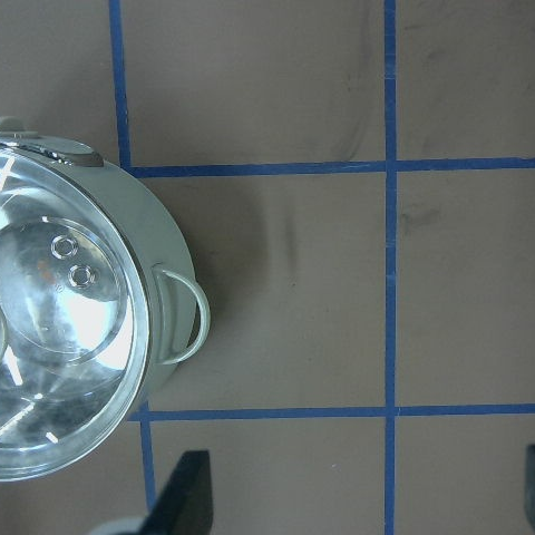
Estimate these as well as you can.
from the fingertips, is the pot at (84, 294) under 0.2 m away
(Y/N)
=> N
